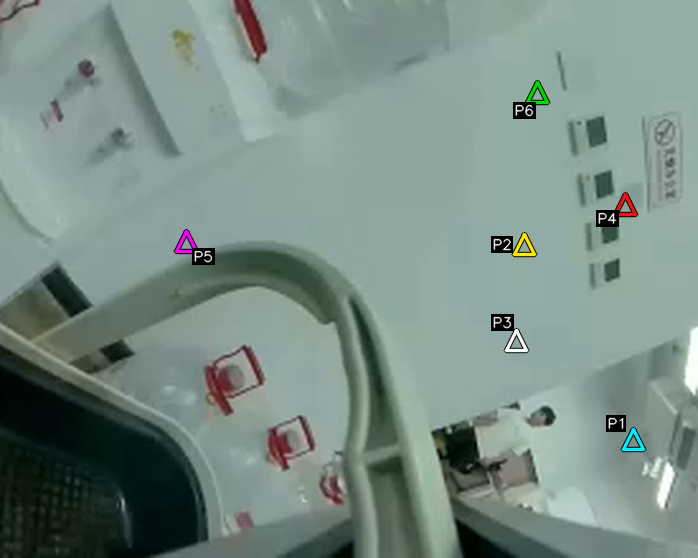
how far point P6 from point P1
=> approximately 4469 millimeters
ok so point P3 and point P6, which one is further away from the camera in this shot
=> point P3
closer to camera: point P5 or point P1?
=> point P5
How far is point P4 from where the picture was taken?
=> approximately 757 millimeters
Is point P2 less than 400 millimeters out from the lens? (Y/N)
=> N
